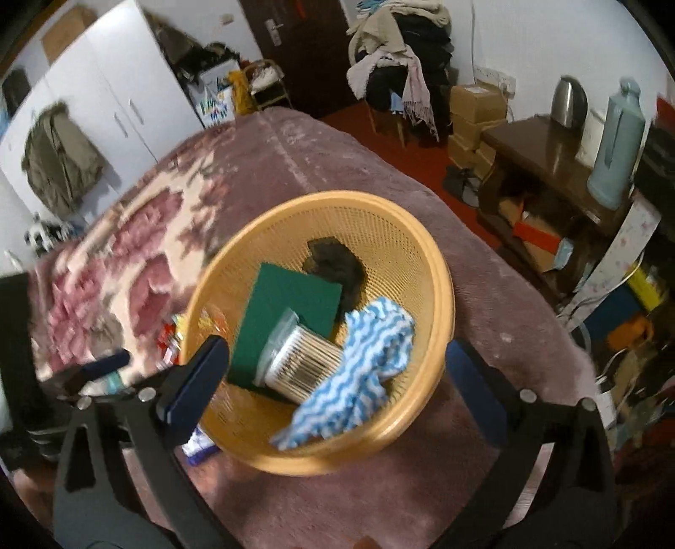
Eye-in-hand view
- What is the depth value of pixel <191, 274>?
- 45.0 cm
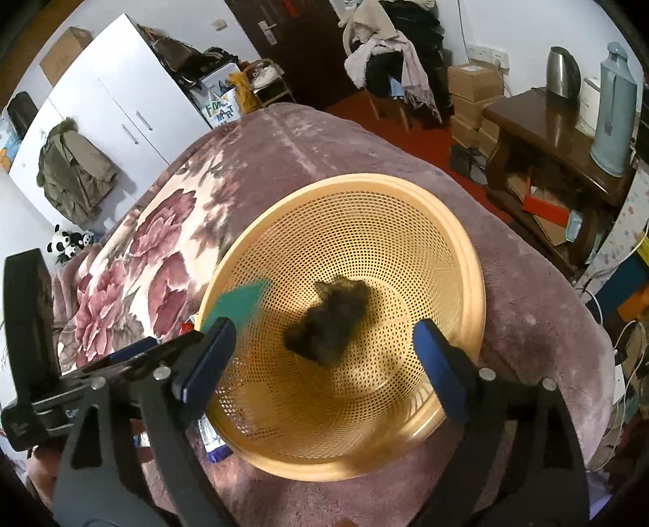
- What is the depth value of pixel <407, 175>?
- 40.5 cm
